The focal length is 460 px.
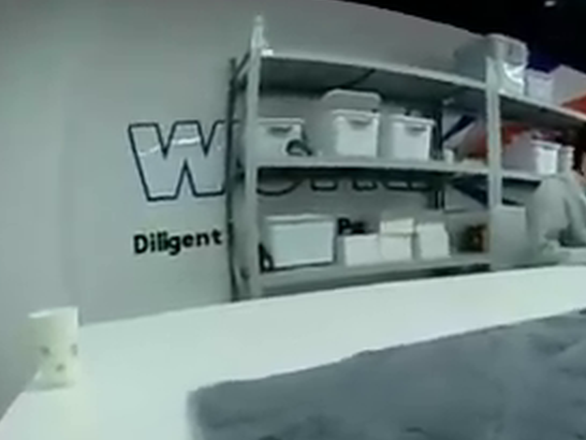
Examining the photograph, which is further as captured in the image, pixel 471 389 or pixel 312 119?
pixel 312 119

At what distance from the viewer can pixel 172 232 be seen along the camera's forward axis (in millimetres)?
2612

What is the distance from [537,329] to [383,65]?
214.5 cm

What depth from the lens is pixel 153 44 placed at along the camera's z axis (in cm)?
260.6

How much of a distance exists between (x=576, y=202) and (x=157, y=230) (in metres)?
2.146

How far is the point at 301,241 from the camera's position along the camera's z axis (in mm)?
2473

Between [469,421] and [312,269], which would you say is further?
[312,269]

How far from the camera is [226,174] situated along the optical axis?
8.992ft

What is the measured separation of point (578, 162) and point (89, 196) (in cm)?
245.4

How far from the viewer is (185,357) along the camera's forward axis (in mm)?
566

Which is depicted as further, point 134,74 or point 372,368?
point 134,74

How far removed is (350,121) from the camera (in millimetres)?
2281

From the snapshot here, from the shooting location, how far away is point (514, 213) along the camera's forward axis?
5.722 feet

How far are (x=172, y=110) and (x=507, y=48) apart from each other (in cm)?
220.4

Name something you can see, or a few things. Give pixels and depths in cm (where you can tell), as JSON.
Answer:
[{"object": "paper cup", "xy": [52, 346]}, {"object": "white table", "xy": [95, 432], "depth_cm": 33.8}, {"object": "grey towel", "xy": [481, 421], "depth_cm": 26.5}]

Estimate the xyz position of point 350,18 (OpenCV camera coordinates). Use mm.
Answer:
(305, -1462, 3064)

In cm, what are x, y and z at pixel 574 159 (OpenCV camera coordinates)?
(109.6, -29.3, 158.1)

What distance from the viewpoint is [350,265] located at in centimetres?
253.8
